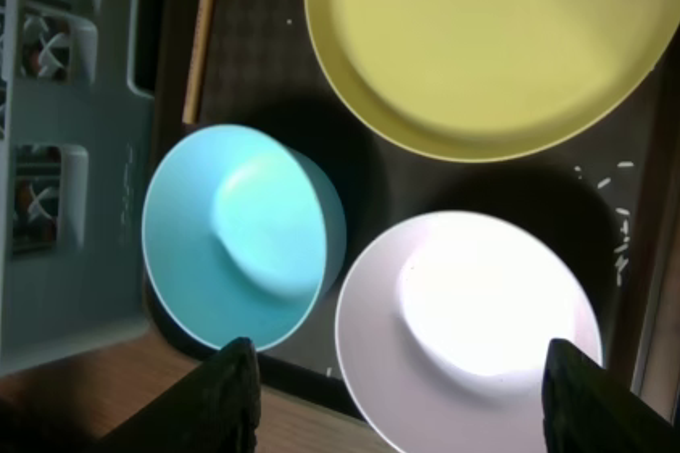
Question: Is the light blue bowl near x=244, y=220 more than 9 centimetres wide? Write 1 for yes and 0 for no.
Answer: 1

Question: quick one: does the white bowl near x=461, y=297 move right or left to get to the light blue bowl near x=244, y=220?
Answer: left

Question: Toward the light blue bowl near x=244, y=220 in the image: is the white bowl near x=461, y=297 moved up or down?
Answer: up

